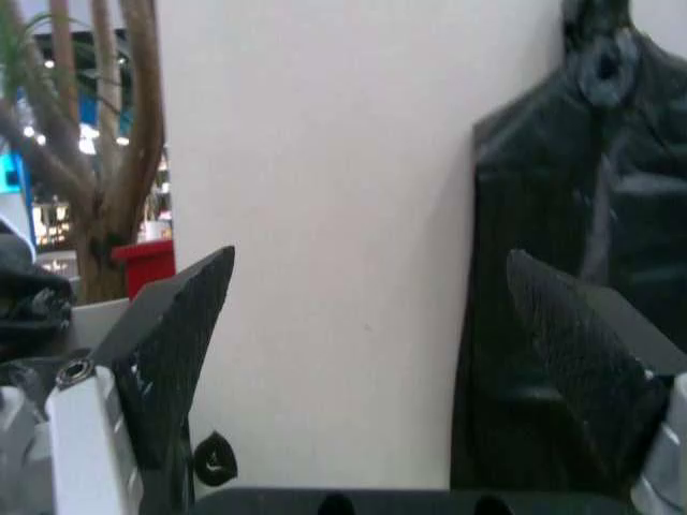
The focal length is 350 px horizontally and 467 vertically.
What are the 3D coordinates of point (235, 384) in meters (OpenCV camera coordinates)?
(-0.156, 0.135, 0.514)

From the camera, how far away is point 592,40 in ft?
1.319

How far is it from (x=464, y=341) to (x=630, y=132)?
0.866ft

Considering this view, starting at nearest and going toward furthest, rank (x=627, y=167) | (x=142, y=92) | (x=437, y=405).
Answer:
1. (x=627, y=167)
2. (x=437, y=405)
3. (x=142, y=92)

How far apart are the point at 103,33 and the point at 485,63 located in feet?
3.343

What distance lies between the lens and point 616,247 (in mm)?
413

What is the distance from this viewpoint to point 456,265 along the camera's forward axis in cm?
48.3

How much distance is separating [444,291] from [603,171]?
0.214 metres

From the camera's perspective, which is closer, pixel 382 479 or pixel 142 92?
pixel 382 479

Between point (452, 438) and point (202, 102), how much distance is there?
1.573 feet

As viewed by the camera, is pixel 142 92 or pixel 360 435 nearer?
pixel 360 435

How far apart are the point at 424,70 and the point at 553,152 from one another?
172 millimetres

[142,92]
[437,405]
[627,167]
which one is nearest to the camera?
[627,167]

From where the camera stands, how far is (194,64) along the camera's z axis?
1.492ft

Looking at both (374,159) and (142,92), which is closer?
(374,159)

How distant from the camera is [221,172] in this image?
1.553ft

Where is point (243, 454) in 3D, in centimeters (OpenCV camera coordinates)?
(-14.9, 21.8, 52.8)

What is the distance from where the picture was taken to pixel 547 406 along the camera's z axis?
439 mm

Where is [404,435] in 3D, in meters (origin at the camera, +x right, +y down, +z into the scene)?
(0.093, 0.192, 0.516)

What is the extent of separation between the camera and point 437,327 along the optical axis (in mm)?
495

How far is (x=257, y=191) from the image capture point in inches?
18.74

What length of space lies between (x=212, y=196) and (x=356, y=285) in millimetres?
220

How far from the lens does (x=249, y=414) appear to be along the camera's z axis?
51.9 centimetres
